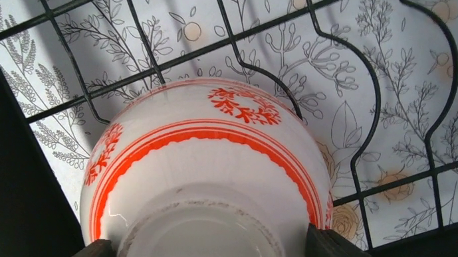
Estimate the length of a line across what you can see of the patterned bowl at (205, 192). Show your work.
True span ~ 9.0 cm
Edge pixels: (82, 193), (329, 193)
Apparent span = 329 - 82 = 247 px
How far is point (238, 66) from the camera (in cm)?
14.9
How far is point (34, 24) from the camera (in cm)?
13.5
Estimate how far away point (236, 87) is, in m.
0.12
